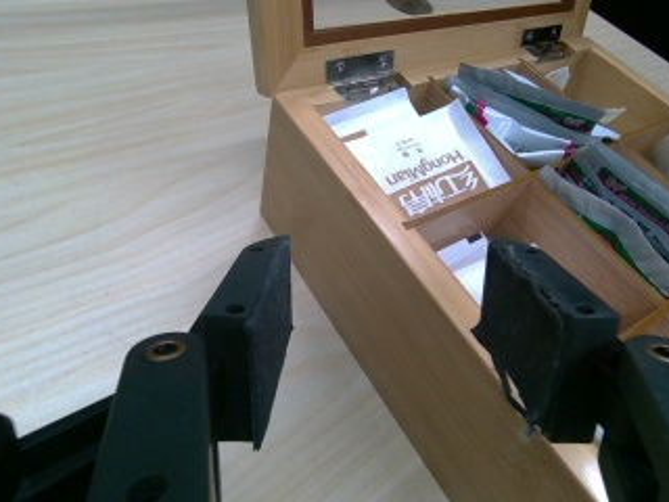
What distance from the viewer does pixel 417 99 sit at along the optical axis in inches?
8.40

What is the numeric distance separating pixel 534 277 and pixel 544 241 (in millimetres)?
119

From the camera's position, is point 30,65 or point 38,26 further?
point 38,26

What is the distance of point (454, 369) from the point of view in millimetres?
143

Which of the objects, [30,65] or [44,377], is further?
[30,65]

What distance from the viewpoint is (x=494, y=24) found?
0.781 feet

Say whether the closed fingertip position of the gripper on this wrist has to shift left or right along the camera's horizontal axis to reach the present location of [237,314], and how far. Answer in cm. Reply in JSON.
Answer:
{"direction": "left", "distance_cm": 2.9}

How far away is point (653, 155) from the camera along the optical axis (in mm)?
248

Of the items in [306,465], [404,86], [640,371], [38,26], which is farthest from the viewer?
[38,26]

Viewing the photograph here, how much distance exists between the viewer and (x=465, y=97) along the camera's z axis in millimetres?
206

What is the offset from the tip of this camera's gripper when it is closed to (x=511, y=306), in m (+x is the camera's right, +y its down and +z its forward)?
(0.022, 0.004, -0.023)

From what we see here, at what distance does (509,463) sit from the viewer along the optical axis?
0.135m

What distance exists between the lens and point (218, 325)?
0.073m

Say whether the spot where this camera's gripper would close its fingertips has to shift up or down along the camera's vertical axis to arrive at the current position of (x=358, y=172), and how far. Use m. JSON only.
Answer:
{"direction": "up", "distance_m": 0.036}

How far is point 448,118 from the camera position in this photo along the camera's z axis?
20.4 centimetres

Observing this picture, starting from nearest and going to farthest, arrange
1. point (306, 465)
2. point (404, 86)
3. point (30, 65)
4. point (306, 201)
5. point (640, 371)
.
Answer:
point (640, 371), point (306, 465), point (306, 201), point (404, 86), point (30, 65)

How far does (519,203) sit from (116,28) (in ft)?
0.972

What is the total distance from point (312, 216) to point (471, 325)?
84 mm

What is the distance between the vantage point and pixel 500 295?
0.312 feet

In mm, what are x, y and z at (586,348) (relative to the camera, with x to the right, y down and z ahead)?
(41, 16, 72)

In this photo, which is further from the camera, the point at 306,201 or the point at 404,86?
the point at 404,86

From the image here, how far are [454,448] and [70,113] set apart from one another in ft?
0.862

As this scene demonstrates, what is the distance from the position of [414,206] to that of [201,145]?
0.144m

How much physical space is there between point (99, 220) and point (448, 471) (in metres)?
0.191

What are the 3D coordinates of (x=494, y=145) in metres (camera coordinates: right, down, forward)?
(0.070, -0.046, 0.197)

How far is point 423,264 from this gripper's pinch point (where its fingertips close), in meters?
0.037

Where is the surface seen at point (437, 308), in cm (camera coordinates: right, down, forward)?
(3.2, 1.8, 14.0)
